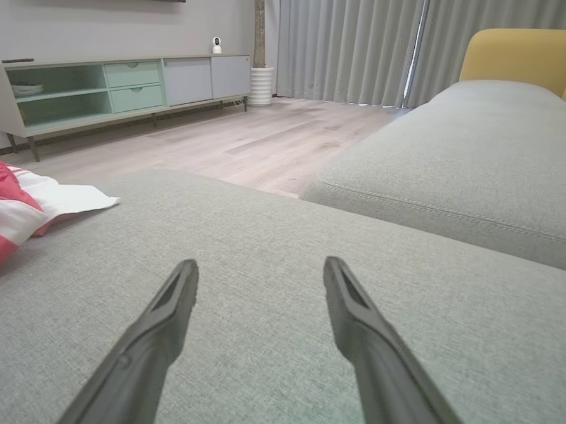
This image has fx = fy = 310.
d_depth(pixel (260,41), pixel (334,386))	3.09 m
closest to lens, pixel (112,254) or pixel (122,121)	Pixel (112,254)
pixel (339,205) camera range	0.51 m
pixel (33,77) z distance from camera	1.64 m
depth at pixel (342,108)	3.40 m
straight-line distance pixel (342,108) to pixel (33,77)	2.65 m
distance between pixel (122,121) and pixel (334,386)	2.66 m
